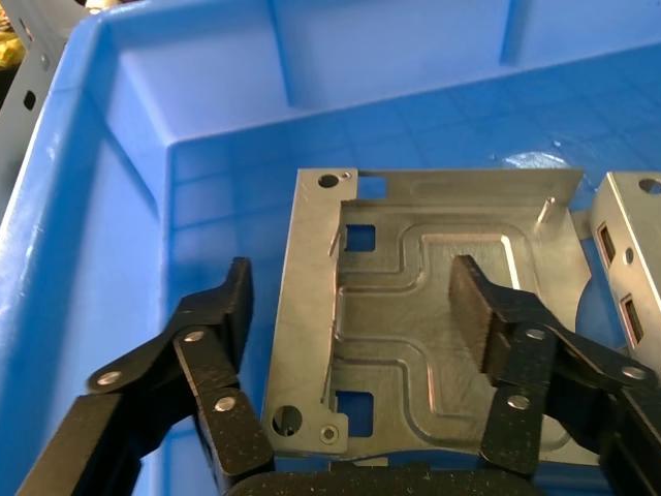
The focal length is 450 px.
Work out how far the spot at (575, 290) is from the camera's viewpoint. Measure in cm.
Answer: 19.8 centimetres
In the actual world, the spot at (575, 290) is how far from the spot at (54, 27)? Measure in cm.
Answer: 38.2 centimetres
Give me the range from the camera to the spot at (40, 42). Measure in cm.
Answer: 32.1 centimetres
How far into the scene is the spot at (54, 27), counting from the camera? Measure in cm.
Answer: 32.5 centimetres
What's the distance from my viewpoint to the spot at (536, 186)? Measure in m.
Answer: 0.214 metres
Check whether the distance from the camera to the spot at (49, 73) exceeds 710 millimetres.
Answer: No
